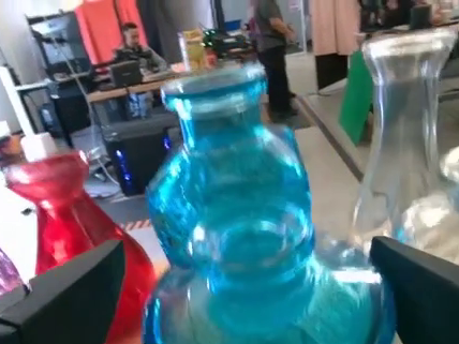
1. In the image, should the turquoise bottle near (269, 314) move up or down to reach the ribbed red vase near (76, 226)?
Up.
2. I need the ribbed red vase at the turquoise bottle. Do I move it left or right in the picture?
Right.
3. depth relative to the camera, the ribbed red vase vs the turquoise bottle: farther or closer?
Farther.
